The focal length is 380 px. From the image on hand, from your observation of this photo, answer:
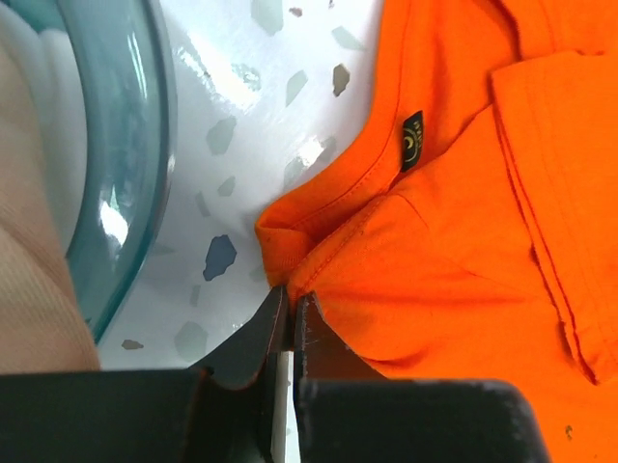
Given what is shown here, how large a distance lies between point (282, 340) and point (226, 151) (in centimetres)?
9.2

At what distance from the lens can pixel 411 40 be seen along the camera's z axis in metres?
0.153

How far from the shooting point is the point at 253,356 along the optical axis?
0.270 feet

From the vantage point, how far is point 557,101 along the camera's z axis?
0.529 feet

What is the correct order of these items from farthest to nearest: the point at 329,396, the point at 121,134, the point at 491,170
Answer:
the point at 491,170, the point at 121,134, the point at 329,396

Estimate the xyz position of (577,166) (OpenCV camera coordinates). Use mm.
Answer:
(120, -31, 170)

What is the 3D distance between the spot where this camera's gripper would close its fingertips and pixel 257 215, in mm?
40

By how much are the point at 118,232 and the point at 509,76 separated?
0.176 m

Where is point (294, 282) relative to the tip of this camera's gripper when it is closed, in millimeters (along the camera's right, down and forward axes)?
(0, -6, 2)

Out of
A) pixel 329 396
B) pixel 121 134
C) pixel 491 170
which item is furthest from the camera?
pixel 491 170

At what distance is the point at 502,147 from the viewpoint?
6.51 inches

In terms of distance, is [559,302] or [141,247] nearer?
[141,247]

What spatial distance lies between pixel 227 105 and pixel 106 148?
0.050 m

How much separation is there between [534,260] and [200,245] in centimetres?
15.7

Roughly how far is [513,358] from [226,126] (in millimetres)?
179

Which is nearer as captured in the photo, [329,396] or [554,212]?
[329,396]

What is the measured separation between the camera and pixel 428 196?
0.529ft

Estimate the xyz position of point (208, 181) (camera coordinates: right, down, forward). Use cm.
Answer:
(-4.5, -2.2, 15.8)

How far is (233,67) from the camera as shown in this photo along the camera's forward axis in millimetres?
150

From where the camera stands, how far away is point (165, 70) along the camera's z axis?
0.144 m

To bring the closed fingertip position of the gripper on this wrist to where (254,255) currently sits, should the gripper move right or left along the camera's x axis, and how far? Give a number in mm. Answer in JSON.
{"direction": "left", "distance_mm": 19}

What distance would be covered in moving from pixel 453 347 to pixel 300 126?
4.95 inches

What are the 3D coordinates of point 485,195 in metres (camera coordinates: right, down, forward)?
(0.076, -0.018, 0.167)

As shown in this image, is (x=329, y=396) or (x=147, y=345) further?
(x=147, y=345)

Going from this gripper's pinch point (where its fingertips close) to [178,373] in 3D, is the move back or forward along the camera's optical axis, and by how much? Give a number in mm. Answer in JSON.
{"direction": "back", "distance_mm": 114}

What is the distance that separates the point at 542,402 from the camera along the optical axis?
200mm

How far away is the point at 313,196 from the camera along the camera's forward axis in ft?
0.525
